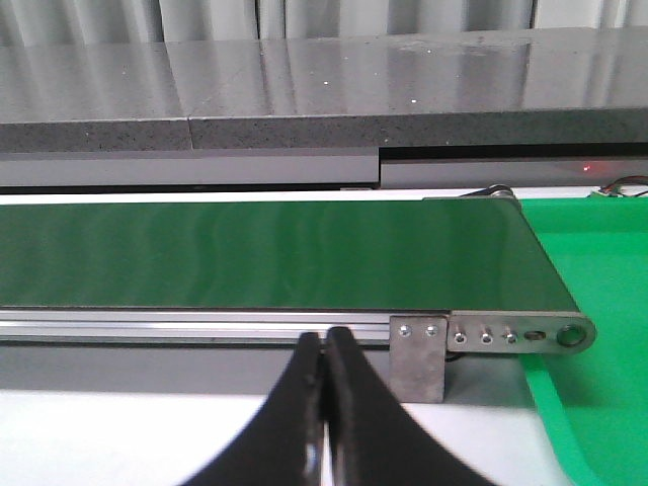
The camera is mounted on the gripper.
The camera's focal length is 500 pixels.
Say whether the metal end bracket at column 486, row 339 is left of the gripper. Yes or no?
no
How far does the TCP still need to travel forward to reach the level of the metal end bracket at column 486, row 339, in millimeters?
150
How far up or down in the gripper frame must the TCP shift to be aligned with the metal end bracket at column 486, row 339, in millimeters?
88 down
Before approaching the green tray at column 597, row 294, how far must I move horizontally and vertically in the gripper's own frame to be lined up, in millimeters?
218 right, 119 down
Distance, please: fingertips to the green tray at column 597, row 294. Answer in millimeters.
364
